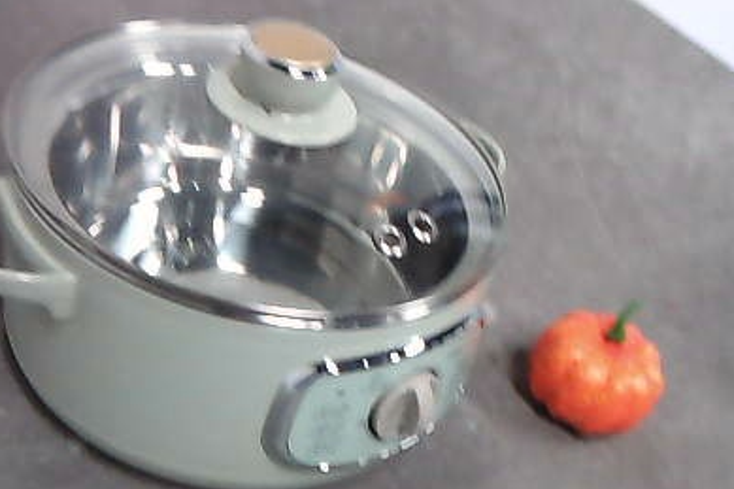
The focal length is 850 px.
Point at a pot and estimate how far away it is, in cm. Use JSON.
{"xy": [250, 233], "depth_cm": 53.1}
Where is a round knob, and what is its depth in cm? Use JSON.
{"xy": [406, 412], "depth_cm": 39.0}
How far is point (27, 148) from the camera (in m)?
0.372
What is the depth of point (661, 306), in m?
0.662
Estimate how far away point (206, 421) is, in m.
0.375
